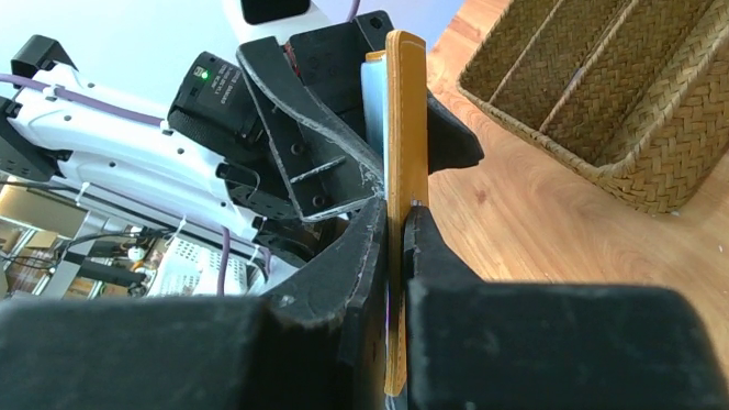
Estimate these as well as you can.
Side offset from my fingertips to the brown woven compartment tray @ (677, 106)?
right: 15.1 cm
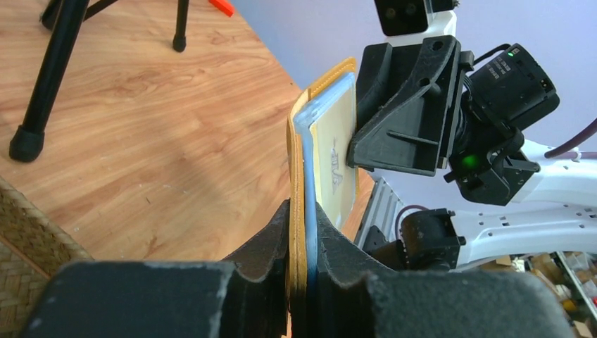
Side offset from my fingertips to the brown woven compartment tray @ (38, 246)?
left: 17.0 cm
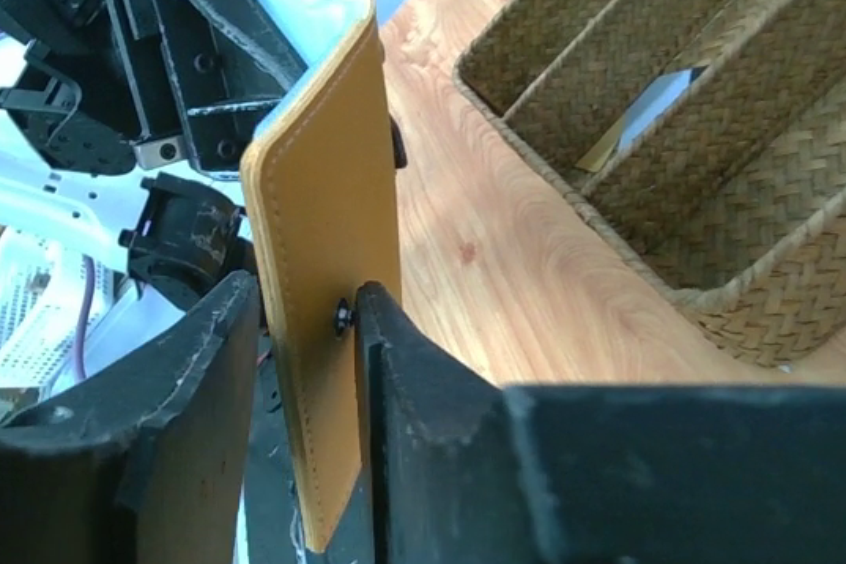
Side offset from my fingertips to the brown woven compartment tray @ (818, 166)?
right: 21.6 cm
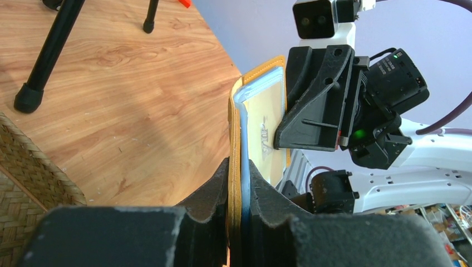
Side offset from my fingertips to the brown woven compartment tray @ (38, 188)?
left: 16.8 cm
